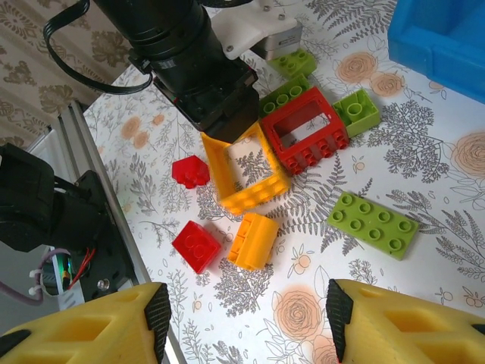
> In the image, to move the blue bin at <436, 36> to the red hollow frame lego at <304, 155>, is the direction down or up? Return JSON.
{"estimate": "down"}
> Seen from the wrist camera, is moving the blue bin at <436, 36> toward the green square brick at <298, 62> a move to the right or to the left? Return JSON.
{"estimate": "left"}
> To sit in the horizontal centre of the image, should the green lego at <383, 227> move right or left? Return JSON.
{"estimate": "left"}
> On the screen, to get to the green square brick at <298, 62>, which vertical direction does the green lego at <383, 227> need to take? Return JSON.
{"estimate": "up"}
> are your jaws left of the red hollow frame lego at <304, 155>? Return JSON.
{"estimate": true}
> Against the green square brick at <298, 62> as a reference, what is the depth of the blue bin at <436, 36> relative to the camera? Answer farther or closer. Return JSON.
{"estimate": "closer"}
